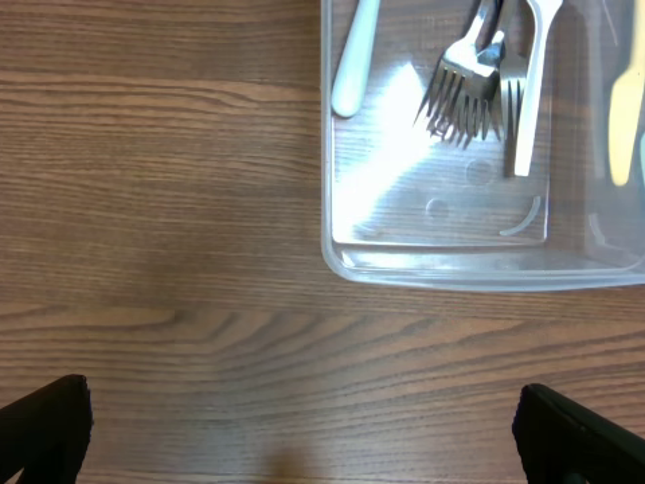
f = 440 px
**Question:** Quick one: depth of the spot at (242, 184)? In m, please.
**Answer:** 0.304

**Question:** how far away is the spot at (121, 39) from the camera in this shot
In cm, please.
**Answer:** 29.3

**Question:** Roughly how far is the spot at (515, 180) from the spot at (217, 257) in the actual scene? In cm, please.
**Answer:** 22.0

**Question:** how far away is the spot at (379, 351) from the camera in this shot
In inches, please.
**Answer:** 12.5

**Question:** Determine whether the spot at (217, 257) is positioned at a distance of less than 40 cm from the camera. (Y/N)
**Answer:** Y

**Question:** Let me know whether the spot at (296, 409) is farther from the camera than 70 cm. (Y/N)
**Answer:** N

